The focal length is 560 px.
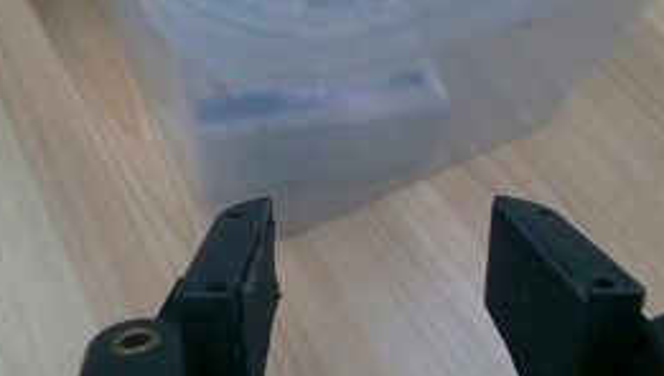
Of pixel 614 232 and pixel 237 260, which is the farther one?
pixel 614 232

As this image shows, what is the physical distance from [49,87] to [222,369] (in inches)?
7.25

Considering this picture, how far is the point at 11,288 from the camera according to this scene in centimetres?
17.7

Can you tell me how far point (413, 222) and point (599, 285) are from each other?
13.8cm

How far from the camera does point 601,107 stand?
258 mm

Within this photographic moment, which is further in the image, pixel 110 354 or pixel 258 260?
pixel 258 260

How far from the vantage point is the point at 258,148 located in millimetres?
183

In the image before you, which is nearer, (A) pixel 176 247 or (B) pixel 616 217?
(A) pixel 176 247

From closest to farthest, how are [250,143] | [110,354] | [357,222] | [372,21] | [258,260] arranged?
[110,354]
[258,260]
[372,21]
[250,143]
[357,222]

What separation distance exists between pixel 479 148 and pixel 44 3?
0.195 meters

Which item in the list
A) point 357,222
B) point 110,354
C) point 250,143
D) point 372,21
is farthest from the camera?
point 357,222

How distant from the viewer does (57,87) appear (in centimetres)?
21.9

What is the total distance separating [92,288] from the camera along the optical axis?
181 mm

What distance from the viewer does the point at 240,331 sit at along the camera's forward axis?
0.243 feet

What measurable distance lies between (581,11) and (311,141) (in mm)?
98

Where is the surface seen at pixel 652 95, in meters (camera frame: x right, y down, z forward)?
(0.156, -0.045, 0.268)

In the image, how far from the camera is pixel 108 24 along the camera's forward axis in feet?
0.784

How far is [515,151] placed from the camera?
237 millimetres

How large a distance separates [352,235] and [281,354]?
5.1 centimetres

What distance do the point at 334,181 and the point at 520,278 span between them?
0.127m

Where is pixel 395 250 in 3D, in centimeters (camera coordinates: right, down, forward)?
(2.4, 2.3, 20.5)

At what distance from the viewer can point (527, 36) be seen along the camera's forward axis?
181 millimetres

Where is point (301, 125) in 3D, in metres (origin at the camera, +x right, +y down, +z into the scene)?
(-0.010, -0.020, 0.181)
